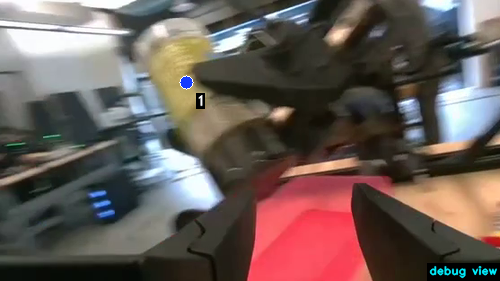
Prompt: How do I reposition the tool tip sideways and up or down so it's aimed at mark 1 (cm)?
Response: 5.6 left / 3.7 up

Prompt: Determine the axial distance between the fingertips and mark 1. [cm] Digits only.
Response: 4.4

